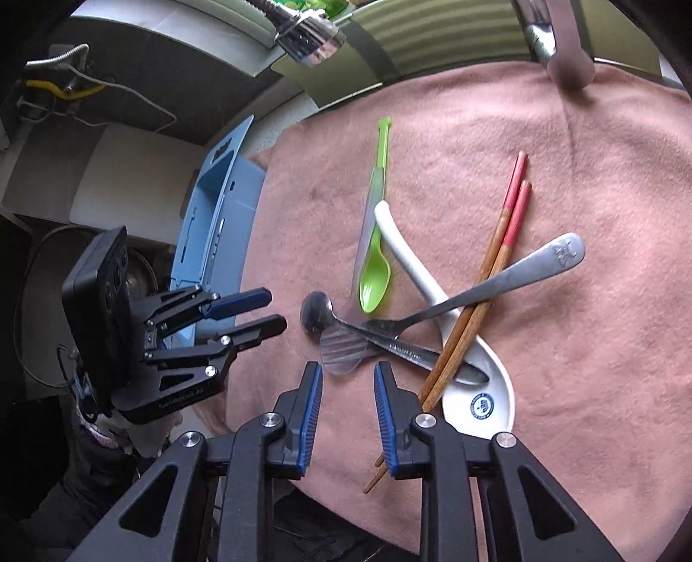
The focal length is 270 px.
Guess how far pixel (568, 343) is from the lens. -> approx. 10.4 cm
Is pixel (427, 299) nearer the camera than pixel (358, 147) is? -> yep
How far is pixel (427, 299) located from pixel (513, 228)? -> approx. 6.6 cm
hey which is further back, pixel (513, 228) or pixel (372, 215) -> pixel (372, 215)
